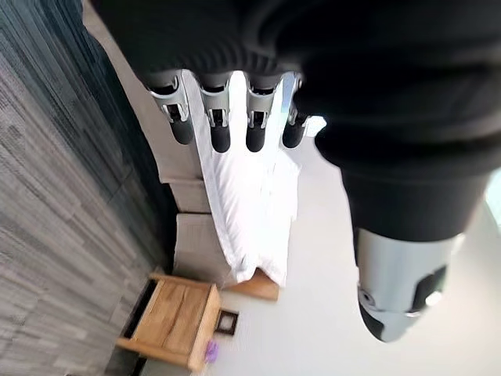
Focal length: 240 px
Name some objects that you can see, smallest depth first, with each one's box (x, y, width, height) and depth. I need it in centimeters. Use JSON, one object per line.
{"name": "bed with white bedding", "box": [84, 2, 214, 284], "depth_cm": 89.5}
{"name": "wooden nightstand", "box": [117, 273, 103, 98], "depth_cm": 112.4}
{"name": "purple flower", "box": [205, 340, 13, 23], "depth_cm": 121.2}
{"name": "dark picture frame", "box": [214, 309, 25, 27], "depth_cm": 130.4}

